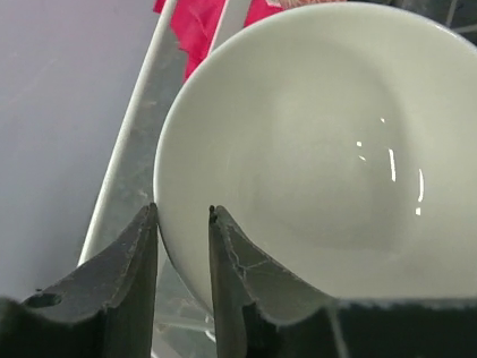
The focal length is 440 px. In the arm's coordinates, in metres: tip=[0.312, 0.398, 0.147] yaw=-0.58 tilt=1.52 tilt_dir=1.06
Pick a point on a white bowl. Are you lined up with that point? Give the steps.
White bowl: at (366, 145)
Where the gripper would land if it went straight down: (184, 220)
Offset right in the picture ~ 0.042 m
Offset up in the picture ~ 0.033 m
Picture right, in the arm's axes = (cos(yaw), sin(yaw)) = (cos(-0.58), sin(-0.58)) = (0.836, -0.548)
Picture up, in the arm's axes = (-sin(yaw), cos(yaw)) = (0.548, 0.836)
Move = offset right * picture right + offset up * picture up = 0.042 * (0.836, -0.548) + 0.033 * (0.548, 0.836) = (0.053, 0.005) m
Goal = tip + move = (0.312, 0.398) + (0.053, 0.005) = (0.365, 0.403) m
Distance to move = sqrt(0.053**2 + 0.005**2) = 0.053 m
Lined up (within 0.02 m)? 0.053 >= 0.02, so no
